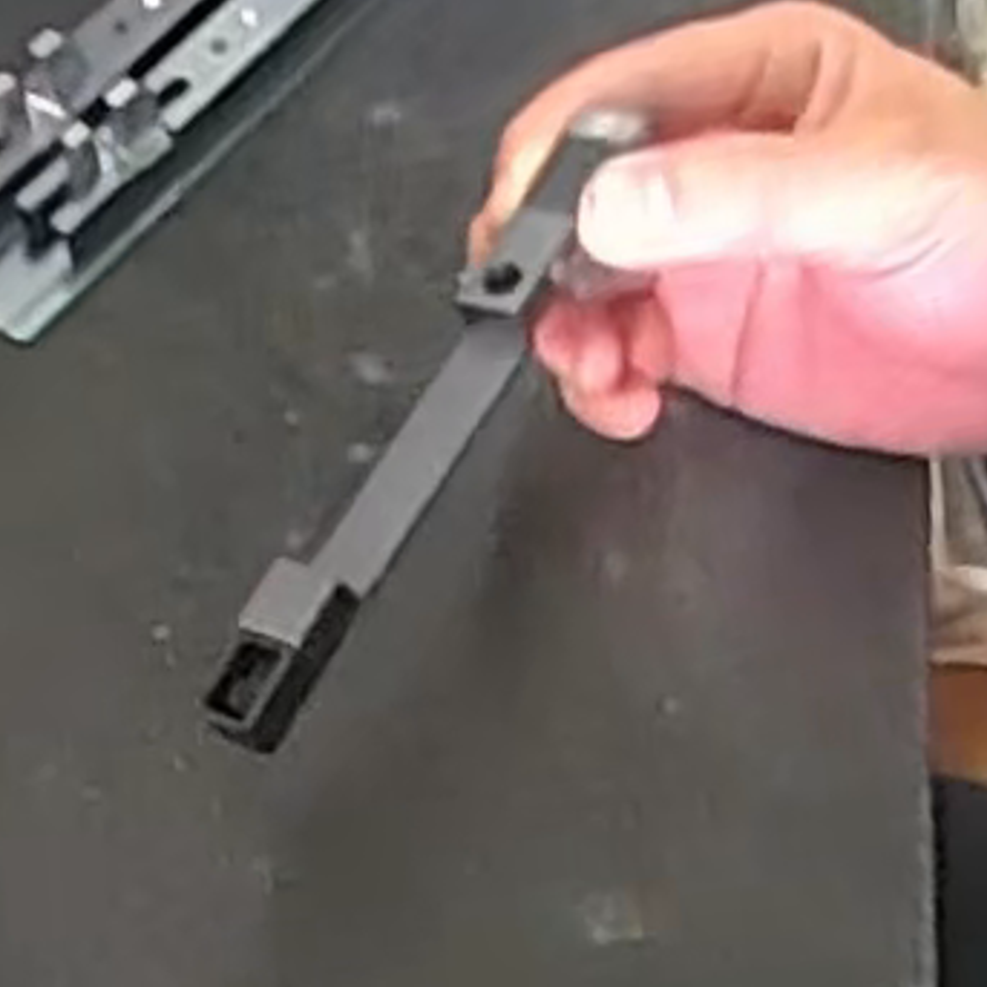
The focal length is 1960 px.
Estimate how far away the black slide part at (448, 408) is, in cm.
35.7
